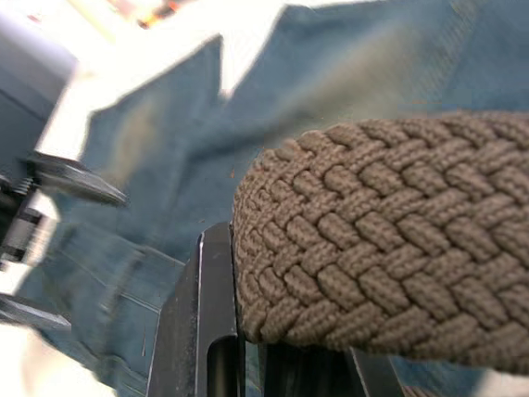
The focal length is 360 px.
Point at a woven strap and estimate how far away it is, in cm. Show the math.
Position in the image: (384, 231)
Edge pixels: (381, 120), (381, 352)
Size in the image = 352 - 120 = 232 px
Real size: about 3.8 cm
Depth = focal length * real size / size in the image = 360 * 3.8 / 232 = 5.9 cm
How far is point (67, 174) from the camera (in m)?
0.213
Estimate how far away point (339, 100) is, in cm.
26.1
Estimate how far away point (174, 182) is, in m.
0.332
